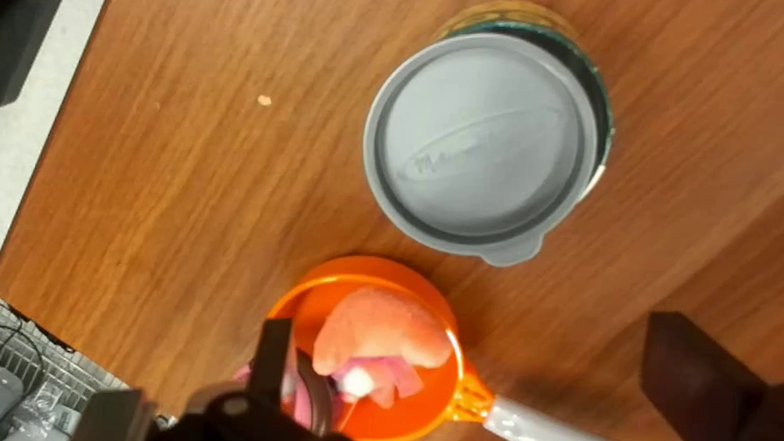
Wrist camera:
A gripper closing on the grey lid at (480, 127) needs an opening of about 6.5 cm.
